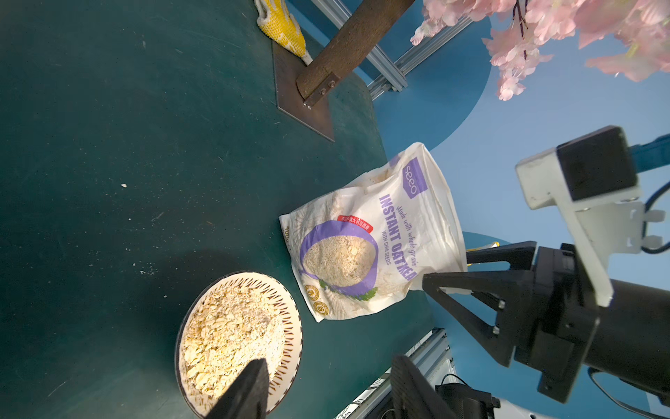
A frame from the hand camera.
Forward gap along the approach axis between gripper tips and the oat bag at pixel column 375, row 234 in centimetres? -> About 14.2 centimeters
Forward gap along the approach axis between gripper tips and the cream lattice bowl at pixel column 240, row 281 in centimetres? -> About 11.2 centimeters
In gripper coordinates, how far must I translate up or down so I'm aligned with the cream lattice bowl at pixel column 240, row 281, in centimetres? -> 5.4 centimeters down
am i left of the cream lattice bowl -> No
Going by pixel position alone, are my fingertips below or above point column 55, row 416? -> Above
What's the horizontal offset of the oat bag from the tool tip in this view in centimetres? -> 4.5 centimeters right
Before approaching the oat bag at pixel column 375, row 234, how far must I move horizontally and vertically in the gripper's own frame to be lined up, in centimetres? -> 4.5 centimeters right / 2.4 centimeters down
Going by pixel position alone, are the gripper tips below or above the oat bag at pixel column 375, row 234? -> Below
